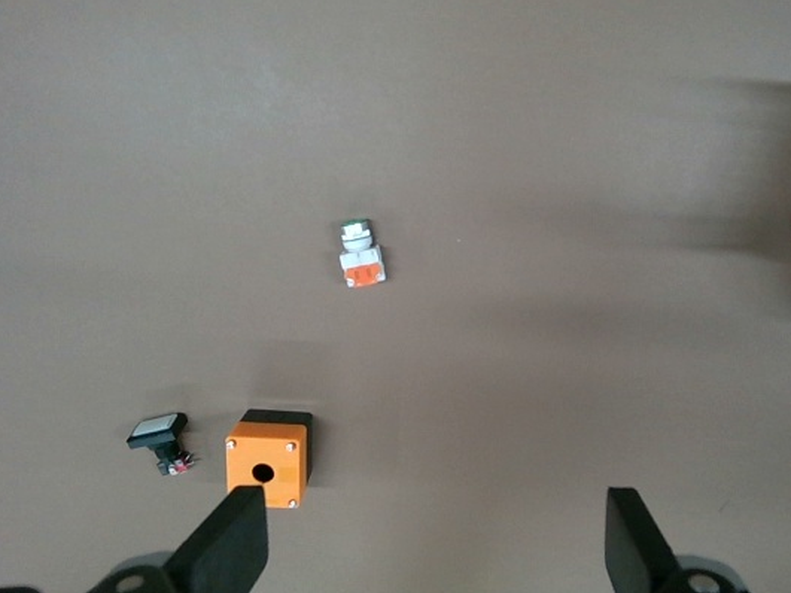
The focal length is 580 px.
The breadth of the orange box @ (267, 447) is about 79 mm.
